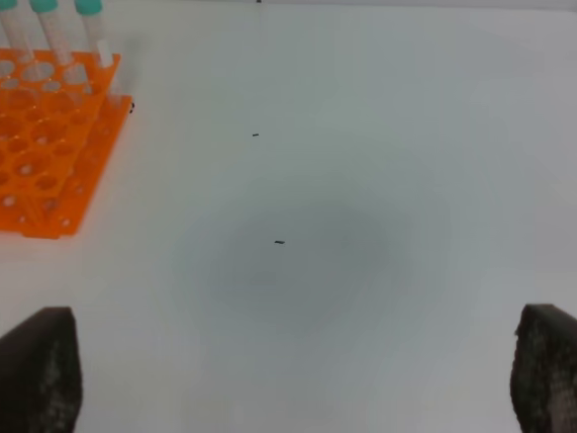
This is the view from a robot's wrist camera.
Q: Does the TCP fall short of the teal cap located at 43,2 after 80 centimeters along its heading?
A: no
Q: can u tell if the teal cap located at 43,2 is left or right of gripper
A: I'm going with left.
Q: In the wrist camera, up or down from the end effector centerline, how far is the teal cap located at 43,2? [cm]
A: You need 2.2 centimeters up.
